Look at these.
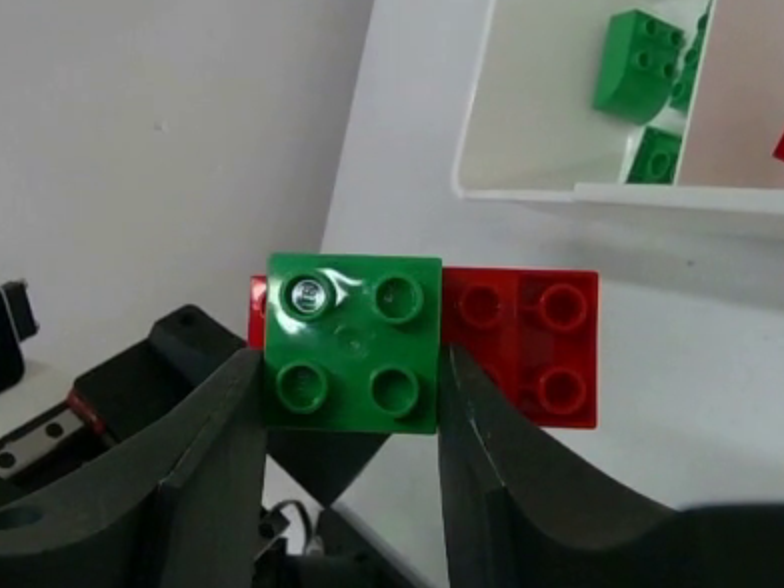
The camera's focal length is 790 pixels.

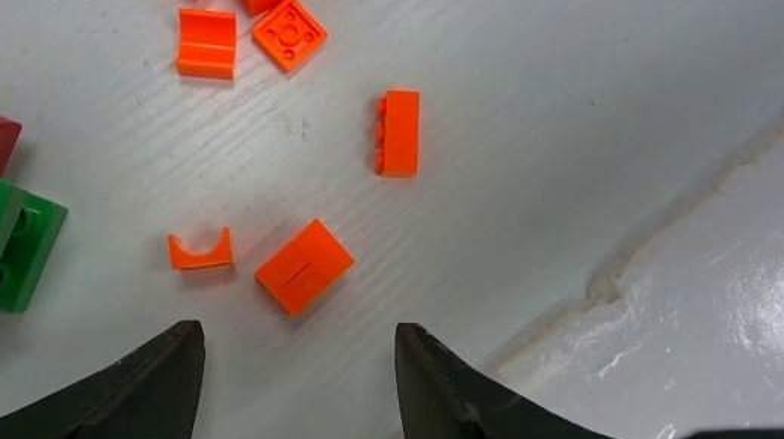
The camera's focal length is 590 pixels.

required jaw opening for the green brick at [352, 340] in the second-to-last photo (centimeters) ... 3.0
